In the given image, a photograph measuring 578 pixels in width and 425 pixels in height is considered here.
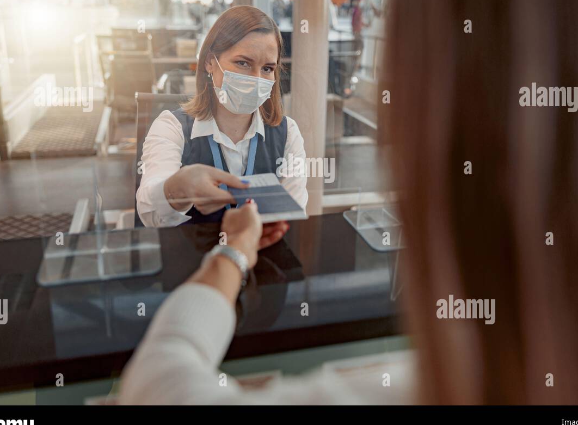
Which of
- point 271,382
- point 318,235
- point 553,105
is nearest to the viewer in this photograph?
point 553,105

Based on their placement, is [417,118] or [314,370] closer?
[417,118]

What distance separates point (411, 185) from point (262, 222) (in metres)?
0.67

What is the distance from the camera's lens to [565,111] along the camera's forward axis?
0.53m

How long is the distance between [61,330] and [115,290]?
0.51 ft

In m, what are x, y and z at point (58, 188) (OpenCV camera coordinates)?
(-0.59, -0.06, 1.24)

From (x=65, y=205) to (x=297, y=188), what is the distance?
0.60 meters

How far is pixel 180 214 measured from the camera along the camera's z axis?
1.21m

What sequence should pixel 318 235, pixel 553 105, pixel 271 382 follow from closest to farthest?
pixel 553 105 → pixel 271 382 → pixel 318 235

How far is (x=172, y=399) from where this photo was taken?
20.6 inches

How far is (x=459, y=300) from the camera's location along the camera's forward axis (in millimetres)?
534

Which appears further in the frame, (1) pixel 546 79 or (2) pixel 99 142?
(2) pixel 99 142

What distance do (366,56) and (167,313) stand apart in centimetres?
103

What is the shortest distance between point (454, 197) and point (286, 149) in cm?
79

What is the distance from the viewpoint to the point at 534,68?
0.52 m

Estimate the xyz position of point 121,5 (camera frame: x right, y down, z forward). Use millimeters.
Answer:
(-405, -503, 1144)

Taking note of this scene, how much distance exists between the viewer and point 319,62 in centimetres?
141

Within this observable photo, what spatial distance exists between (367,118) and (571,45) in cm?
63

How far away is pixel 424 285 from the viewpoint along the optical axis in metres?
0.56

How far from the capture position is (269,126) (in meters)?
1.24

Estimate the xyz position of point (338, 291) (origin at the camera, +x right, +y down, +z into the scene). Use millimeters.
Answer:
(120, 191, 1154)
